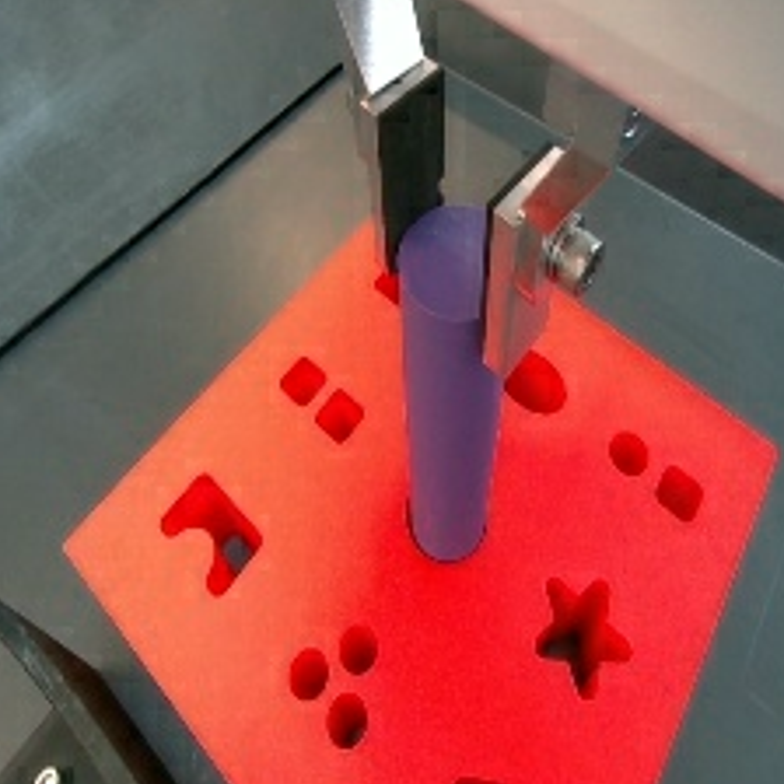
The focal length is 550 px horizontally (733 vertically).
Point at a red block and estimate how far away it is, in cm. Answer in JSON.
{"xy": [260, 561], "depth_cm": 22.7}
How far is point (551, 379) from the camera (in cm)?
27.4
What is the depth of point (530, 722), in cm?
20.2
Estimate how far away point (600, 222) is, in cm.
39.1
